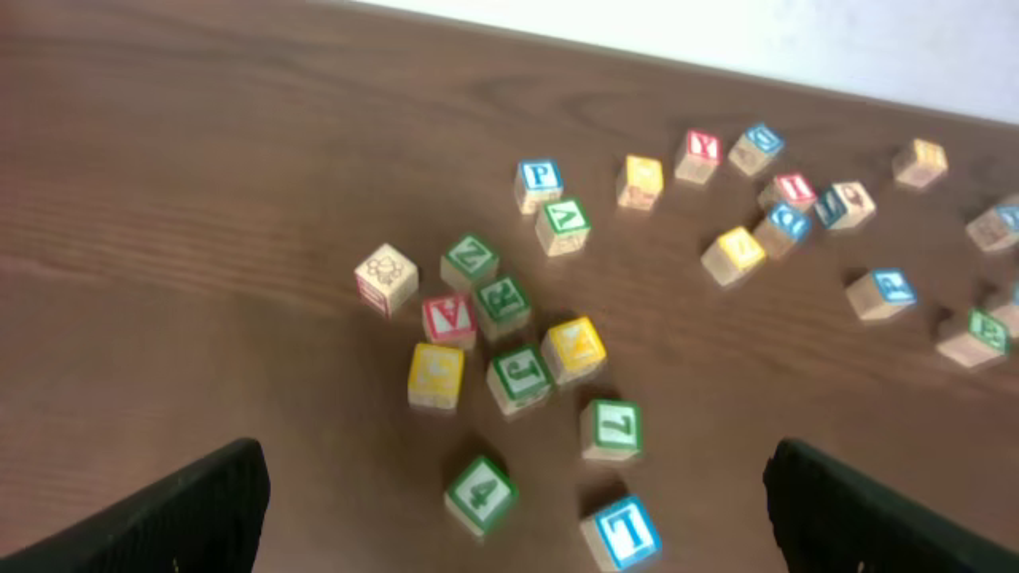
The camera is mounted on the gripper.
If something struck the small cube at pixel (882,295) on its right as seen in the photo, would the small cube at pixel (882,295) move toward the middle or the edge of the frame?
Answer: The middle.
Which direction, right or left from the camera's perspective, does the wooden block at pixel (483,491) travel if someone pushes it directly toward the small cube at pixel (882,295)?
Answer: Right.
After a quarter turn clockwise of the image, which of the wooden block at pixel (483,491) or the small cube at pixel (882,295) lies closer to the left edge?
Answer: The wooden block.
